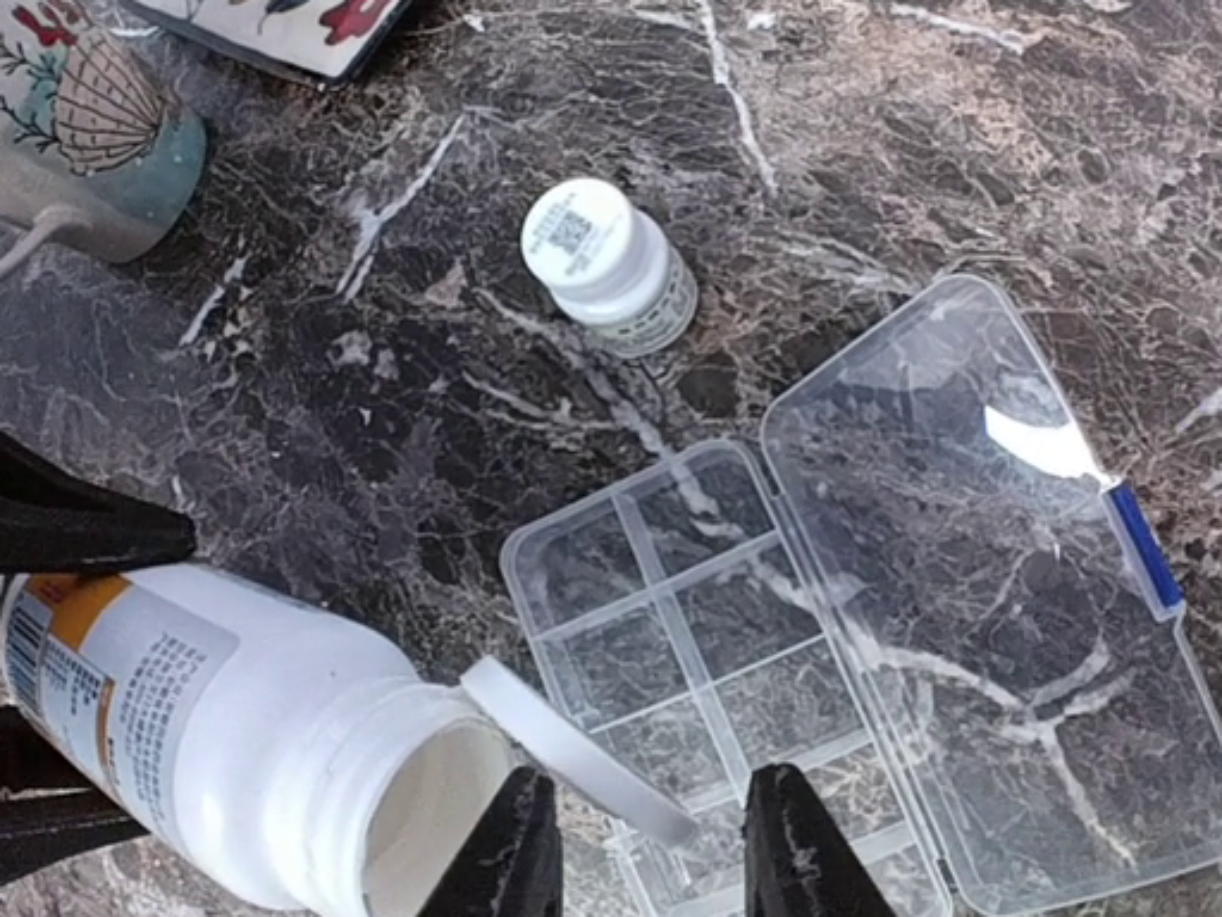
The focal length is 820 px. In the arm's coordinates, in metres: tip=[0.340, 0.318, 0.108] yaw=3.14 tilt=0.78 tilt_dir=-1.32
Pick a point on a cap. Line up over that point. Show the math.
Cap: pixel (566, 743)
Spot straight below the gripper: (654, 801)
Error right in the image ≈ -0.008 m
Error up in the image ≈ 0.008 m
Image right, in the arm's axes = (cos(yaw), sin(yaw)) = (cos(3.14), sin(3.14)) = (-1.000, 0.002)
Image up, in the arm's axes = (-sin(yaw), cos(yaw)) = (-0.002, -1.000)
Move = error right × image right + error up × image up = -0.008 × (-1.000, 0.002) + 0.008 × (-0.002, -1.000) = (0.008, -0.008) m
Goal = tip + move = (0.340, 0.318) + (0.008, -0.008) = (0.348, 0.310) m
Length of the move = √(0.008² + (-0.008)²) = 0.011 m
Lined up before moving (within 0.02 m)? 0.011 < 0.02, so yes
